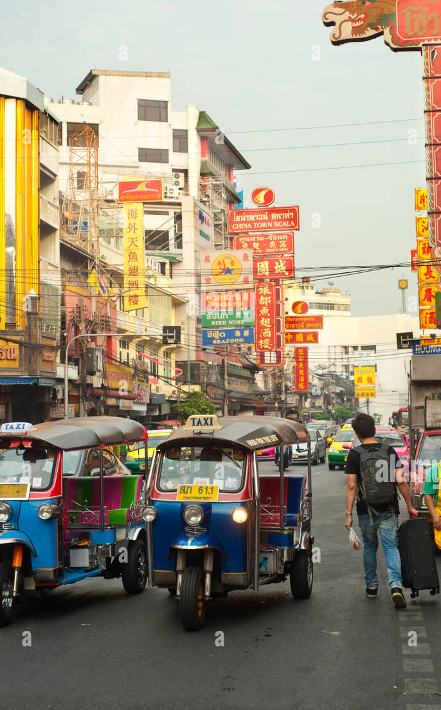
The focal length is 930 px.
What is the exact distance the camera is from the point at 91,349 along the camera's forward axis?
48570mm

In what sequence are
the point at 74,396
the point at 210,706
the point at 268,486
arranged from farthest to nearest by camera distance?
the point at 74,396 > the point at 268,486 > the point at 210,706

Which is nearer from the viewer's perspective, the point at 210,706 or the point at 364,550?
the point at 210,706

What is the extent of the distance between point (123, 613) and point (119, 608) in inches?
14.6

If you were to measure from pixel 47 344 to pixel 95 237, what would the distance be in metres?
12.6

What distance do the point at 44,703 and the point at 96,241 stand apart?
159 ft

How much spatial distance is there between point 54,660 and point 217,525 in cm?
214

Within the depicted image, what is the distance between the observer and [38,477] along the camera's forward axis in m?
10.3

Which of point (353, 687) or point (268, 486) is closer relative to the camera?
point (353, 687)

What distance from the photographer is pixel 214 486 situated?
31.3ft

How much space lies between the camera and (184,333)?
7404 centimetres

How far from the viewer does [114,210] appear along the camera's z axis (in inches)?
2676

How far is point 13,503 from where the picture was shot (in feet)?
33.0

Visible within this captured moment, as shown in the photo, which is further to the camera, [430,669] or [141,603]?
[141,603]

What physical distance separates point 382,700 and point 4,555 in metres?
4.85

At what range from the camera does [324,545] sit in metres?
15.5

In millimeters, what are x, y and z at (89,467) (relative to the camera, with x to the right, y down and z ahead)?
(-1738, 1485, 12333)

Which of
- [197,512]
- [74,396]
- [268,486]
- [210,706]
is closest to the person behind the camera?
[210,706]

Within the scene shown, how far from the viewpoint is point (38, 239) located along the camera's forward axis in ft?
148

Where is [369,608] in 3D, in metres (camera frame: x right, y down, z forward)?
(1.60, 2.72, 9.99)

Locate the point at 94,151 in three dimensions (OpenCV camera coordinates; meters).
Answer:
(-9.57, -15.46, 70.18)

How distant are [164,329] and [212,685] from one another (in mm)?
44147

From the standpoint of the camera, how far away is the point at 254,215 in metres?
61.6
